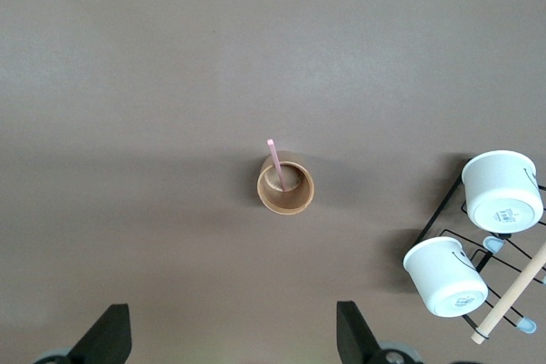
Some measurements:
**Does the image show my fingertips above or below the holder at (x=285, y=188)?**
below

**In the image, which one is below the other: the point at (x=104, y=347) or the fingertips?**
the point at (x=104, y=347)

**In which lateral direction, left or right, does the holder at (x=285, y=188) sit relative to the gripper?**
right

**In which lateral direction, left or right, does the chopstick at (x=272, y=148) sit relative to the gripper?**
right

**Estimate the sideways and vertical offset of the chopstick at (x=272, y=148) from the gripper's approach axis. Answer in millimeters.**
right by 34 millimeters; up by 65 millimeters

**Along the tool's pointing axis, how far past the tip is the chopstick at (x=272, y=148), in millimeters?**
approx. 359 millimeters

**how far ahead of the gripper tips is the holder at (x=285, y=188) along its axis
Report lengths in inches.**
approx. 17 inches

